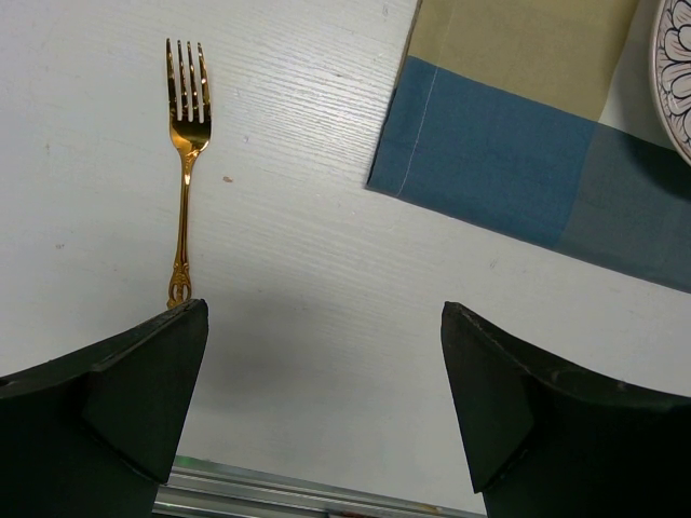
Give me the range from the camera to the gold fork at pixel (x=185, y=161). (Unit: mm) 278 millimetres
Checking: how far is the spot at pixel (x=254, y=41) from my camera right now in mm? 271 millimetres
Depth check: which is nearer the camera, the spot at pixel (x=175, y=322) or the spot at pixel (x=382, y=446)? The spot at pixel (x=175, y=322)
Compute the depth of the spot at pixel (x=32, y=253) in camera coordinates. (Unit: mm) 280 millimetres
Can you tell how far the spot at pixel (x=607, y=125) is from the camera in mm? 301 millimetres
Which is closest to the camera between the spot at pixel (x=452, y=459) and the spot at pixel (x=130, y=219)? The spot at pixel (x=130, y=219)
Length of the straight line joining the spot at pixel (x=452, y=459) and the gold fork at pixel (x=185, y=161) in mm? 303 millimetres
